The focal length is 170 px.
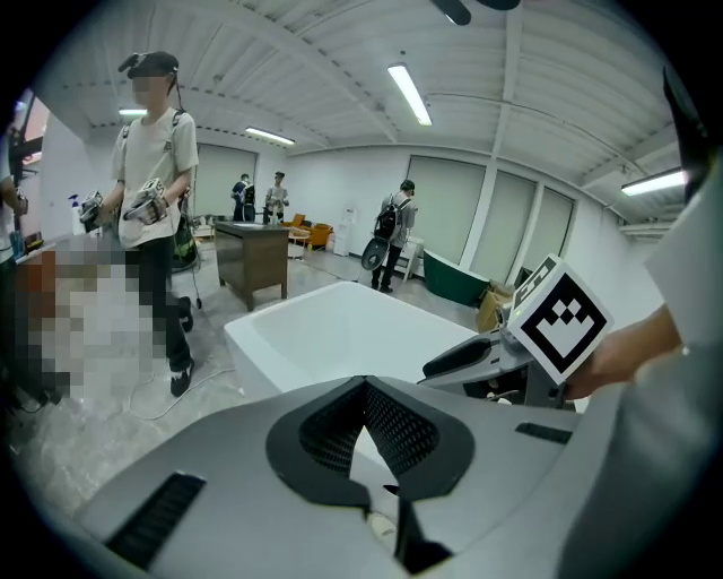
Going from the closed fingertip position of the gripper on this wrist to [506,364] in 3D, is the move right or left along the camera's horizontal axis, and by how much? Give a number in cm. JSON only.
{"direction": "right", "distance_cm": 10.9}

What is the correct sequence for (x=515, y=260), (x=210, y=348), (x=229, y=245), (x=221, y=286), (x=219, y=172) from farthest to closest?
(x=219, y=172) → (x=515, y=260) → (x=221, y=286) → (x=229, y=245) → (x=210, y=348)

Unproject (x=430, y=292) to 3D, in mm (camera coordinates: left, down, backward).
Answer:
(-1321, 30, -3072)

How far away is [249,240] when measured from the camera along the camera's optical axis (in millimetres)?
1222

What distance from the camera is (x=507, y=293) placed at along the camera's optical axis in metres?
2.029

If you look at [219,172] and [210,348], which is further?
[219,172]

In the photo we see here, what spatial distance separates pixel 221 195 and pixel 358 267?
442.9 cm

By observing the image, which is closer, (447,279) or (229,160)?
(447,279)

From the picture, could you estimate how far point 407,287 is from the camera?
3.057 meters

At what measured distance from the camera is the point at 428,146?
2.724 m

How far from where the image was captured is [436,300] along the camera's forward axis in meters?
2.778

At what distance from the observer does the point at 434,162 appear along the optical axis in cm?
283.3

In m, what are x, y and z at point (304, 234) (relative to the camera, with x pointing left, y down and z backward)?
(1.109, -1.107, -3.182)

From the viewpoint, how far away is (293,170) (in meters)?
4.476

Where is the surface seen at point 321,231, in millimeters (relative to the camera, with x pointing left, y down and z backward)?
(999, -1513, -4142)

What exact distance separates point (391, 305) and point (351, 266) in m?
2.716

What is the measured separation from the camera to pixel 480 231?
8.921 ft

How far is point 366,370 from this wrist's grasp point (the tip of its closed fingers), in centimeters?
97.8

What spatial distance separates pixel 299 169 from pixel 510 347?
5959 millimetres

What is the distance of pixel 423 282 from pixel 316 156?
4415 millimetres

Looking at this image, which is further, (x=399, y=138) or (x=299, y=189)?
(x=299, y=189)

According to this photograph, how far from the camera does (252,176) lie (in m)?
4.059

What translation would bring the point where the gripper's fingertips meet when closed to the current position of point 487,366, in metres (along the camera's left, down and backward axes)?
(-0.107, 0.016, -0.017)

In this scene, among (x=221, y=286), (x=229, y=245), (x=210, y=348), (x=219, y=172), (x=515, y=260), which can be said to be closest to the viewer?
(x=210, y=348)

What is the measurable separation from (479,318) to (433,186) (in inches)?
105.46

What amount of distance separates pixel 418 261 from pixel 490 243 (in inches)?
59.71

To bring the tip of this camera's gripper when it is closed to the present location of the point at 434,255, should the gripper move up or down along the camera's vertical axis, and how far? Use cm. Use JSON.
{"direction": "up", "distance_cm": 71.3}
